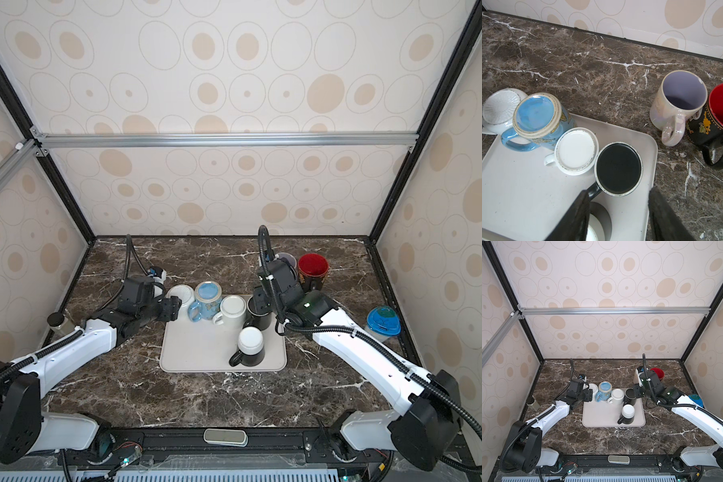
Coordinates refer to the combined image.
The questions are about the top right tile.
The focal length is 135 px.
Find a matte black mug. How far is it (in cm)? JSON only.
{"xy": [618, 168], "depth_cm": 21.8}
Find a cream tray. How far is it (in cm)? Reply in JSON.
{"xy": [520, 188], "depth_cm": 29.2}
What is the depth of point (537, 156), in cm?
31.7
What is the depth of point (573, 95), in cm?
38.3
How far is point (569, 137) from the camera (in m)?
0.250
